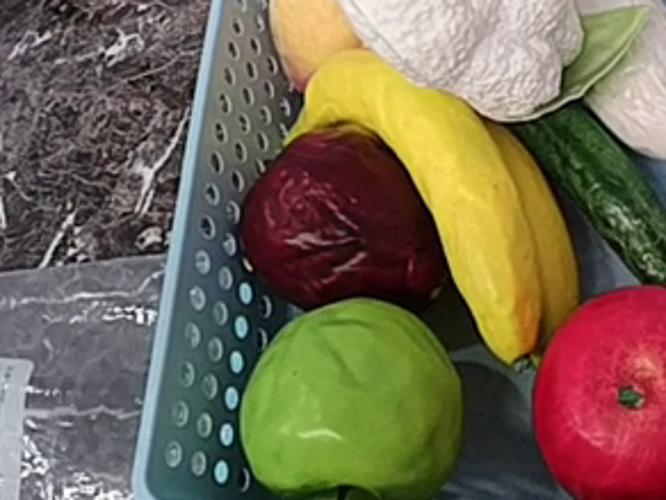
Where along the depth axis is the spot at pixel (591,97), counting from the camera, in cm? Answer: ~29.9 cm
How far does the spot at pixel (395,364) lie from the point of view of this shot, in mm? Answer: ~245 mm
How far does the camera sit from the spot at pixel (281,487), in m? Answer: ~0.248 m
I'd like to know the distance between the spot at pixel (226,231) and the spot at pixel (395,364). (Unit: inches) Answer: ~4.0 in
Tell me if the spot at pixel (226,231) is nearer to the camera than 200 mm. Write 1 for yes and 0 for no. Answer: 0
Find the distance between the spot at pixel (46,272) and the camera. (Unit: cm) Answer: ~42.7 cm
